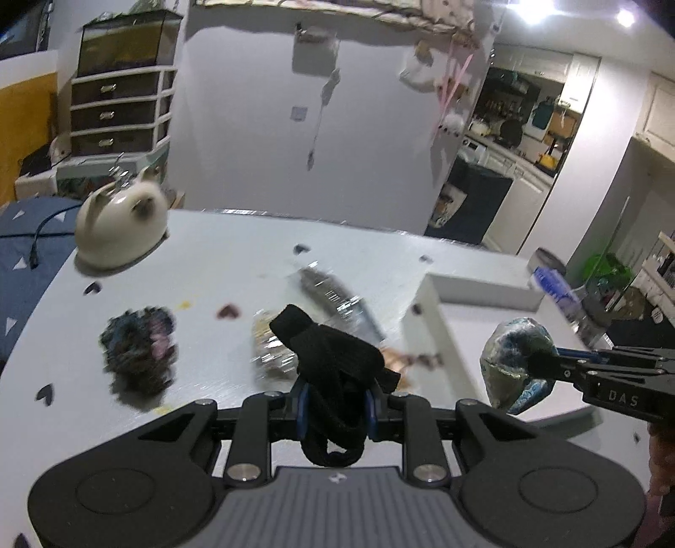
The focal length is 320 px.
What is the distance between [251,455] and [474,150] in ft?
10.475

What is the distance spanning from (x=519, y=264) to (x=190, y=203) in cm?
122.2

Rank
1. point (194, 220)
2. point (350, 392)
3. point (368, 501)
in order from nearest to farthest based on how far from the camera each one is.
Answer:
point (368, 501) → point (350, 392) → point (194, 220)

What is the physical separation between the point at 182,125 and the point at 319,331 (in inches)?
47.08

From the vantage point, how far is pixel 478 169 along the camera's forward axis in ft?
4.253

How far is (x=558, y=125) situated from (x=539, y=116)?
0.715m

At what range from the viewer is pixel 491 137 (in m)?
2.391

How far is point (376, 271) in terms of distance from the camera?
0.556 meters

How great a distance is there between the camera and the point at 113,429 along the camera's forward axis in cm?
24.4

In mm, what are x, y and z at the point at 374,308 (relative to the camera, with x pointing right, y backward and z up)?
(58, -481, -1)

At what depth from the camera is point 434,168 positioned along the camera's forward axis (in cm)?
121.2

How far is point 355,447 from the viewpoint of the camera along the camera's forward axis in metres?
0.122

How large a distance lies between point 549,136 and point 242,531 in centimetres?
280.9

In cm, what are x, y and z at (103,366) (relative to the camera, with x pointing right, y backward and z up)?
(-27.1, -28.9, -6.8)

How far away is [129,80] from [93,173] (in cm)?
30.9

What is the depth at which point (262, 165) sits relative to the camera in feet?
3.633

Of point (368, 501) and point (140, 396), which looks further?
point (140, 396)

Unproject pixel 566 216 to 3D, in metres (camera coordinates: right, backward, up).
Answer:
(1.513, -1.598, 0.600)

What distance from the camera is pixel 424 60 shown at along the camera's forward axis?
2.834ft

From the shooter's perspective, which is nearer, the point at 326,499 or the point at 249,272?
the point at 326,499

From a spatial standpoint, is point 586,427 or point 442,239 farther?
point 442,239

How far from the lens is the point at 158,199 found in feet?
1.422

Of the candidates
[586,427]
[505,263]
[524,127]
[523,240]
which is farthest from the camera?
[524,127]
